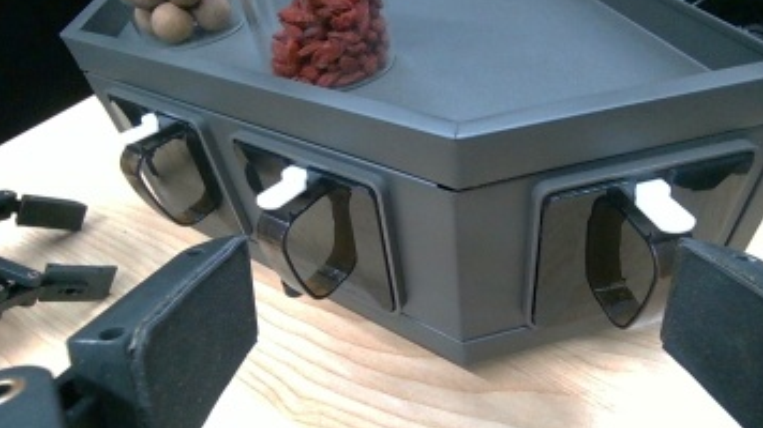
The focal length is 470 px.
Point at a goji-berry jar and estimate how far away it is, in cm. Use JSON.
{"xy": [311, 5], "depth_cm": 18.9}
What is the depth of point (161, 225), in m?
0.358
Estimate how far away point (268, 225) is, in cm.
18.8
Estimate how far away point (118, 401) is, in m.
0.062
